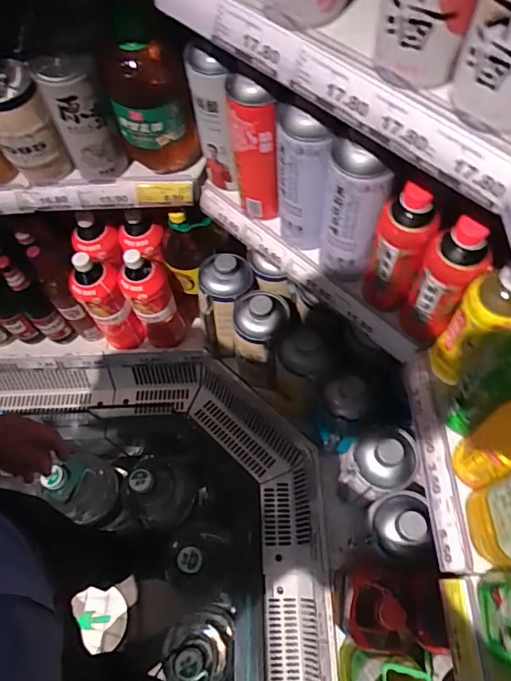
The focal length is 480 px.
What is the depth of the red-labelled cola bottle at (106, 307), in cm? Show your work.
Edges: (79, 252), (126, 350)
Actual span: about 22.4 cm
Span in the image = sqrt((126 - 79)^2 + (350 - 252)^2) = 109 px
Distance from the camera = focal length * actual span / span in the image = 480 * 22.4 / 109 = 98.6 cm
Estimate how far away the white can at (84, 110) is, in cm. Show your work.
Edges: (58, 55), (103, 180)
Actual span: about 20.0 cm
Span in the image = sqrt((103 - 58)^2 + (180 - 55)^2) = 133 px
Distance from the camera = focal length * actual span / span in the image = 480 * 20.0 / 133 = 72.2 cm
